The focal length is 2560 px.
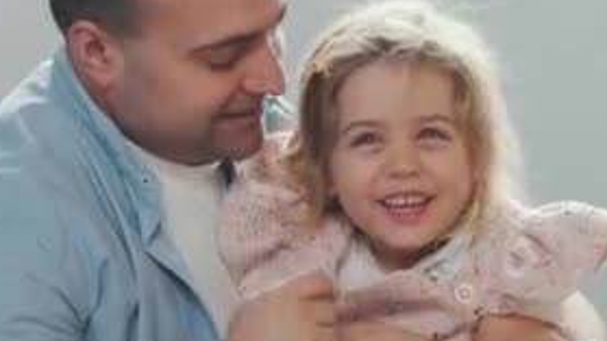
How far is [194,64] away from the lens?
1.93 metres

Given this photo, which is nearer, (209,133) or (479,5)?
(209,133)

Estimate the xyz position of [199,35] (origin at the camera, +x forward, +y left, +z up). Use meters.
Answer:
(1.92, 0.08, 0.10)

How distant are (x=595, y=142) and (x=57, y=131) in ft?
7.23

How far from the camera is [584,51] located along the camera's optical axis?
4049mm

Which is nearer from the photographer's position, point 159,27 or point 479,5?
point 159,27

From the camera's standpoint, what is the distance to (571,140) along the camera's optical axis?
408 centimetres

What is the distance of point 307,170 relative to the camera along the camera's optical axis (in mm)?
2046

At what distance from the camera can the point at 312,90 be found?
204 cm

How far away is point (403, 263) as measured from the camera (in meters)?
2.04

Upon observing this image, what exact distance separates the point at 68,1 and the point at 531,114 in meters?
2.21

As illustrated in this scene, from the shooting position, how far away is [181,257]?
1.97 meters

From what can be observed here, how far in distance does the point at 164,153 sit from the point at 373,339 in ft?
0.81

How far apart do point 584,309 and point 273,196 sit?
0.29m

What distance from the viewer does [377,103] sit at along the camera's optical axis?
199 cm

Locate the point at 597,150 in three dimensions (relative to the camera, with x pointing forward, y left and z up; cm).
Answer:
(406, -46, 3)

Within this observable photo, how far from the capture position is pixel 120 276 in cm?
189

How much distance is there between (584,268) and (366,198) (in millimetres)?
176

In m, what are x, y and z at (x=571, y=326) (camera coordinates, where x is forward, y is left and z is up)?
(2.06, -0.21, -0.13)

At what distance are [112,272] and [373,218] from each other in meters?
0.24

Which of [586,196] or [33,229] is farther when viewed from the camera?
[586,196]
